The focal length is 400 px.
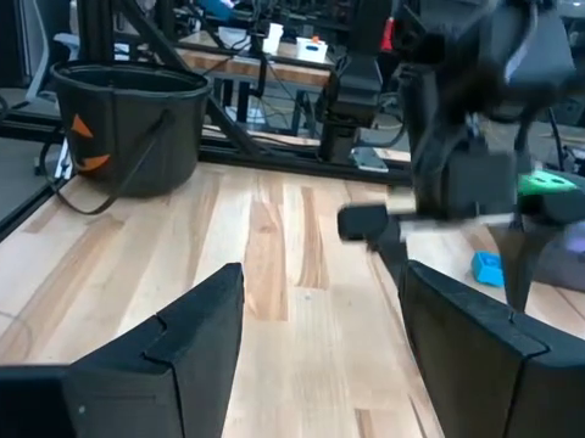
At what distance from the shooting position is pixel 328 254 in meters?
0.444

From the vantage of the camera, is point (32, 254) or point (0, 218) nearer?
point (32, 254)

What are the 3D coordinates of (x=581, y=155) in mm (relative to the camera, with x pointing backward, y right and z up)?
(-3329, 2457, 544)

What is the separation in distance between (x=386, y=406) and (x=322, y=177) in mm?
403

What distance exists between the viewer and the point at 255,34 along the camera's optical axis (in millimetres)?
1550

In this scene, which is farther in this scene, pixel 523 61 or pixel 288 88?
pixel 288 88

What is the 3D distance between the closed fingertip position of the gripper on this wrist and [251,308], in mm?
254

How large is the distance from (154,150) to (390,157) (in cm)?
42.3

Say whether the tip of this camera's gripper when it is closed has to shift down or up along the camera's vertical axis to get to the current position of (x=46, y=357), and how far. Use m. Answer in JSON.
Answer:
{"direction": "down", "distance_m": 0.080}

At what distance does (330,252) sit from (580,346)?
15.29 inches

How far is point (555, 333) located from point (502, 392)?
1.3cm

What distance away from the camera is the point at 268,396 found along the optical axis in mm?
279

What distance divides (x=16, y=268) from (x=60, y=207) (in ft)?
0.372

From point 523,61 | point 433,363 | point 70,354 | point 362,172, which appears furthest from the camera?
point 362,172

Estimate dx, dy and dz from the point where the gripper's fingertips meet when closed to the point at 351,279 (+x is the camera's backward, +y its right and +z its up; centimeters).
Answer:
(-30.2, 5.1, -4.5)

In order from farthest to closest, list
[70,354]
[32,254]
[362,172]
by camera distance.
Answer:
[362,172] → [32,254] → [70,354]

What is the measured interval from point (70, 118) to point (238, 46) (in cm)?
129.0

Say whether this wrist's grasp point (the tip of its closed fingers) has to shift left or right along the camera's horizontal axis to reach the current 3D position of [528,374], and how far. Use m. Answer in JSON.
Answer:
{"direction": "right", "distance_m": 0.024}

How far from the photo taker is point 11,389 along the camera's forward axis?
0.109 feet

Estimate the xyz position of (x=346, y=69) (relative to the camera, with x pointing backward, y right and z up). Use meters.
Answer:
(-0.546, 0.075, 0.207)

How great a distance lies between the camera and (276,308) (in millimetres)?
356

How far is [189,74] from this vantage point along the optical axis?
0.531 metres

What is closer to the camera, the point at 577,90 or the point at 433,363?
the point at 433,363

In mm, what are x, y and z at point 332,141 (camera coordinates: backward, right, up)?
(-621, 62, 122)

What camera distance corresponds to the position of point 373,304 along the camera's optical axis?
1.253 feet

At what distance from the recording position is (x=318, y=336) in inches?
13.17

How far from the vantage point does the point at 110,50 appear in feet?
1.733
